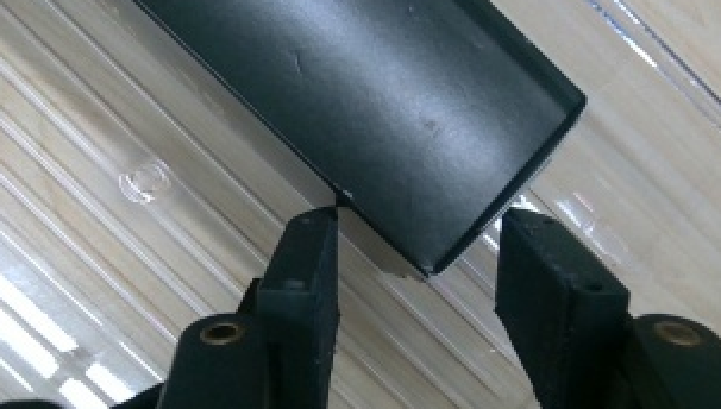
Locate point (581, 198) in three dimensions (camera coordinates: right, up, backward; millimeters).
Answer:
(71, 2, -163)

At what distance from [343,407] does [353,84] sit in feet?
0.306

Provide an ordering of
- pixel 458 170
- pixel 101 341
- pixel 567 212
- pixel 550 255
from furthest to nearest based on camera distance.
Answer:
1. pixel 567 212
2. pixel 101 341
3. pixel 458 170
4. pixel 550 255

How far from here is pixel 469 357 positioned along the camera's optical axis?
152mm

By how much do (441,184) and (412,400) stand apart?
0.078m

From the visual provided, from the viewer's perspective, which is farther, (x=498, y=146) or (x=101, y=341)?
(x=101, y=341)

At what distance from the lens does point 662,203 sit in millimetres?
166

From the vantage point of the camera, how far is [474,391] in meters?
0.151

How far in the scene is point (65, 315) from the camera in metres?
0.140

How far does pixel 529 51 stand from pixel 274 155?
7.6cm

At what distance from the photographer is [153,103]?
0.489 feet

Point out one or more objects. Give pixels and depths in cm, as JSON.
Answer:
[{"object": "box", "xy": [348, 48], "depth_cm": 10.1}]

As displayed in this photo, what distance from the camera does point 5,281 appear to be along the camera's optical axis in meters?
0.139

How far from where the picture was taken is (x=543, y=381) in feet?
0.261

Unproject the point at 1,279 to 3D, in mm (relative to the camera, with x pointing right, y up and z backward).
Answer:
(-96, -20, -139)

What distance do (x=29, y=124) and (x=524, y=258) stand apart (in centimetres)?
13.6

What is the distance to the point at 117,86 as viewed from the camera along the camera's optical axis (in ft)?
0.487

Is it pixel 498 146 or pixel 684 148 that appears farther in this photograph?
pixel 684 148
